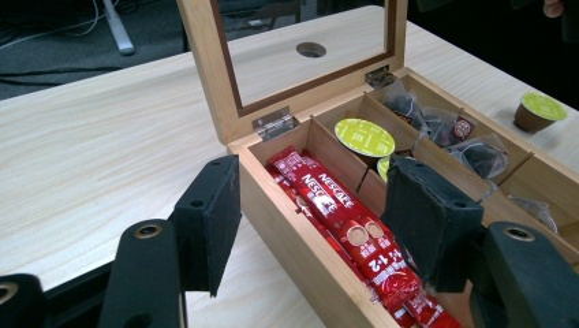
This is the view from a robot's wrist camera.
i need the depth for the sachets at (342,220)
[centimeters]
About 21.6cm

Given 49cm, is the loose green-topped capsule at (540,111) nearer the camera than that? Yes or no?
Yes

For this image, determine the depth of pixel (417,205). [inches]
About 3.3in

